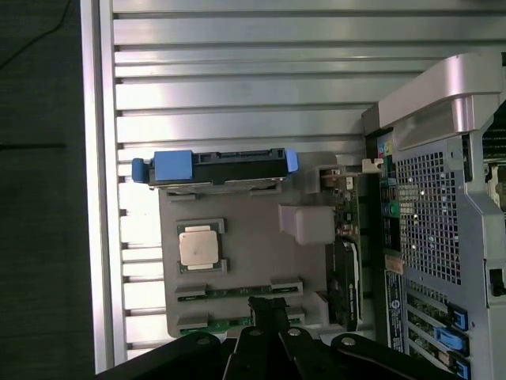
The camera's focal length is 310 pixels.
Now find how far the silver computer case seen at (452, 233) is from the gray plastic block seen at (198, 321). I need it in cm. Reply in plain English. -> Straight line: 26.9 centimeters.
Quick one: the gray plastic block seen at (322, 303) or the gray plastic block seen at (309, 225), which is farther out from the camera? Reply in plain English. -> I think the gray plastic block seen at (322, 303).
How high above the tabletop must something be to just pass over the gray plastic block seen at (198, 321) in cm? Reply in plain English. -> Its top is 2.9 centimeters up.
